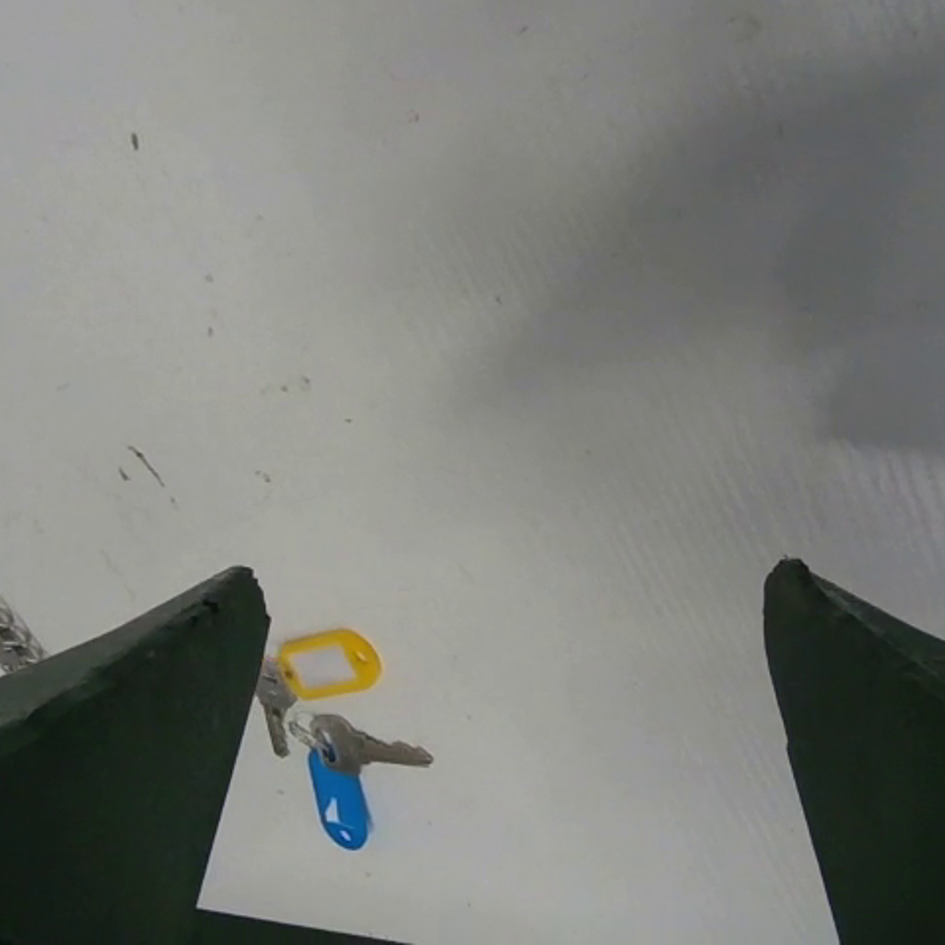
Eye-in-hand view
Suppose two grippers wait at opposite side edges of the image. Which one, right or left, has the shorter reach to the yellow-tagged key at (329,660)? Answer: Left.
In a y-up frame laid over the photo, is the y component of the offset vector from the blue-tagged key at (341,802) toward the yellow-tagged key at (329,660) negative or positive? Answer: Positive.
